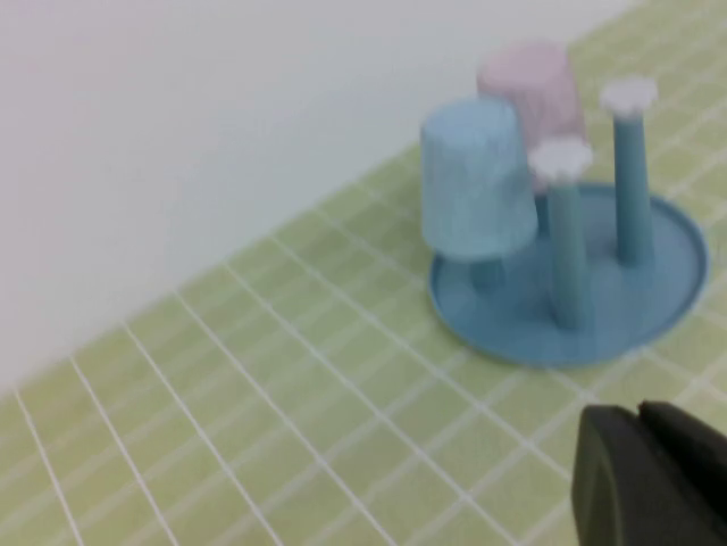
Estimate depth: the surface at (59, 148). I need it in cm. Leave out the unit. 53.9
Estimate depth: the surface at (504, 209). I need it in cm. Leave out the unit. 45.0
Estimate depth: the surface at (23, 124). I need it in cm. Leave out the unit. 51.5
